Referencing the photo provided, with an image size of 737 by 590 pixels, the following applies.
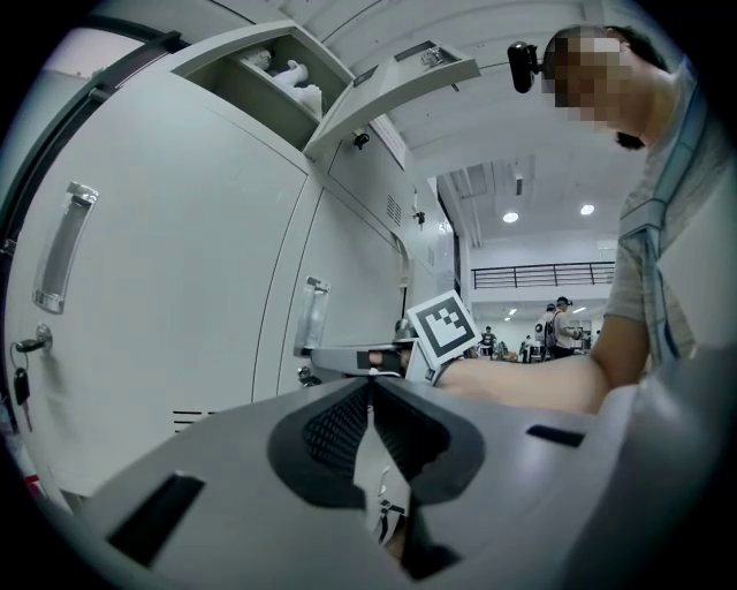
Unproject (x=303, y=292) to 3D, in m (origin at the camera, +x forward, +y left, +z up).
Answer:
(0.223, 0.087, 0.005)

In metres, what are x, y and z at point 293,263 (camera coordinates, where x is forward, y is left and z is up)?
(0.212, 0.098, 0.042)

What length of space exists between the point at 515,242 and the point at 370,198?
6.920 meters

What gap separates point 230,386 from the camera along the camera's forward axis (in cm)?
14.2

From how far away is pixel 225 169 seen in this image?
0.135 metres

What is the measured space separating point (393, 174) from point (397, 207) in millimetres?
105

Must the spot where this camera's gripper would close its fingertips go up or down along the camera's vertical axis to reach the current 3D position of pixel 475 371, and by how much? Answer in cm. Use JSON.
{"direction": "down", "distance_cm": 3.5}

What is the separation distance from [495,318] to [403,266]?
629.7 cm

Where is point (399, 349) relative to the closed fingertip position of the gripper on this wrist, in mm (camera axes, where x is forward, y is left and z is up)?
(74, -25, -6)

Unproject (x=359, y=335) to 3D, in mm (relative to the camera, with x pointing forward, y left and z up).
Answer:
(309, 17, -73)

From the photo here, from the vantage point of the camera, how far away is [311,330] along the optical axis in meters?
0.230

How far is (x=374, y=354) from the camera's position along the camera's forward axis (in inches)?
7.37

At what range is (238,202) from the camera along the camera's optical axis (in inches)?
6.03

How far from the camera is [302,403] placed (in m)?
0.068

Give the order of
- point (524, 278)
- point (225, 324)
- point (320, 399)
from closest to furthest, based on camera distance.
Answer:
point (320, 399) → point (225, 324) → point (524, 278)

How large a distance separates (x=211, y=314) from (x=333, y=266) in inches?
6.88

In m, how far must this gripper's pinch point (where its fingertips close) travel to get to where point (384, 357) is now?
0.078

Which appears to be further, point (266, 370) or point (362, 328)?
point (362, 328)

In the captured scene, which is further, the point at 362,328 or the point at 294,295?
the point at 362,328

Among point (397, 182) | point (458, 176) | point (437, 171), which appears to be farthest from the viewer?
point (458, 176)

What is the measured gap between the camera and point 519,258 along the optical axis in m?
4.697

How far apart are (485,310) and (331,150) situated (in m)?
6.684

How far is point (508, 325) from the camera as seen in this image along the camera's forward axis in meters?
4.830

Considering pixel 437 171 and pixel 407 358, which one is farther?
pixel 437 171

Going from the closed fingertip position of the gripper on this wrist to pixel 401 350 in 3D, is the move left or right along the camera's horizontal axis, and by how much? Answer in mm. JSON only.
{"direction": "right", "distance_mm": 27}

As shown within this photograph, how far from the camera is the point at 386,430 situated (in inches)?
3.55

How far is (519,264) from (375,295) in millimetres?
6700
